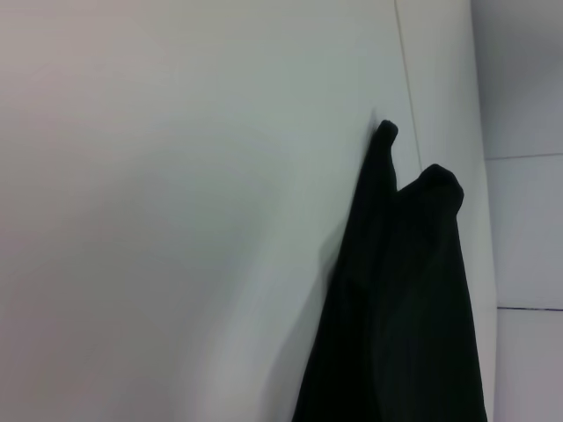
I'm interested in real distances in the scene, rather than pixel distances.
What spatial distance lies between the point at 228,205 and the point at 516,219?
1094mm

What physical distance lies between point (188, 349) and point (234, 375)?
27 mm

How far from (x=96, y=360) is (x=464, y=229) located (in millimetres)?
678

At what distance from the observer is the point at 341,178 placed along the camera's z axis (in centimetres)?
26.3

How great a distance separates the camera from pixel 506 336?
1185mm

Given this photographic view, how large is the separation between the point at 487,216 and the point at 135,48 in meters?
1.05

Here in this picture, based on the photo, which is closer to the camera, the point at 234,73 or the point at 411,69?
the point at 234,73

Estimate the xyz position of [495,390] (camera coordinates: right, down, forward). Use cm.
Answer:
(45.0, 36.1, 110.6)

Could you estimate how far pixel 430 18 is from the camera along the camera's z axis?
524mm

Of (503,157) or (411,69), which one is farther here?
(503,157)

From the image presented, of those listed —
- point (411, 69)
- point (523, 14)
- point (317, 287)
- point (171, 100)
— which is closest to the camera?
point (171, 100)

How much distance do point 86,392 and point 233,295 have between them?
6.1cm

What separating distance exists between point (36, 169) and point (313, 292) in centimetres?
14.4

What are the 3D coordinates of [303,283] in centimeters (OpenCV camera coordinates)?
(1.1, 2.8, 21.4)

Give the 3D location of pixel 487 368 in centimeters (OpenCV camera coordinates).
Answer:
(38.0, 27.7, 96.9)

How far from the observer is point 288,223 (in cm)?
20.1

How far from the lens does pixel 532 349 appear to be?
1145mm

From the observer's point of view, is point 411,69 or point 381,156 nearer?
point 381,156

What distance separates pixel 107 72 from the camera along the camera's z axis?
115mm

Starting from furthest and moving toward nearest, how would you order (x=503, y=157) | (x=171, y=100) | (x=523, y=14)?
(x=503, y=157), (x=523, y=14), (x=171, y=100)

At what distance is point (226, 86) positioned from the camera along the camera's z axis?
16.1cm

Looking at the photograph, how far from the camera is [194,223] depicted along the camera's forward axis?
0.14 meters

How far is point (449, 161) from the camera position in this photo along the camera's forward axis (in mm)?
623
